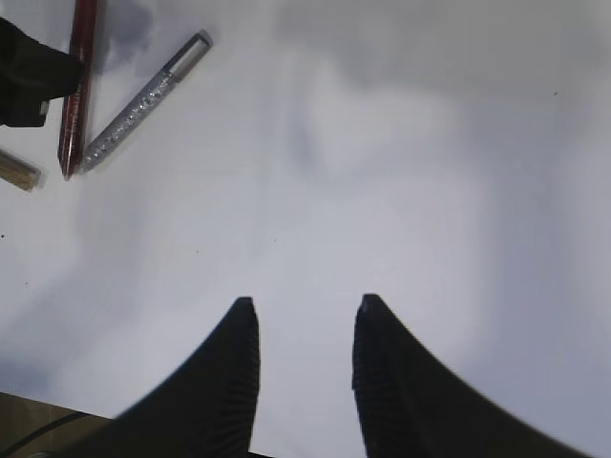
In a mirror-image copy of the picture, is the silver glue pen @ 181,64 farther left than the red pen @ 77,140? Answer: yes
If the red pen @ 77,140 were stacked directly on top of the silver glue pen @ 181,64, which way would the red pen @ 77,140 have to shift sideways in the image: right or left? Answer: right
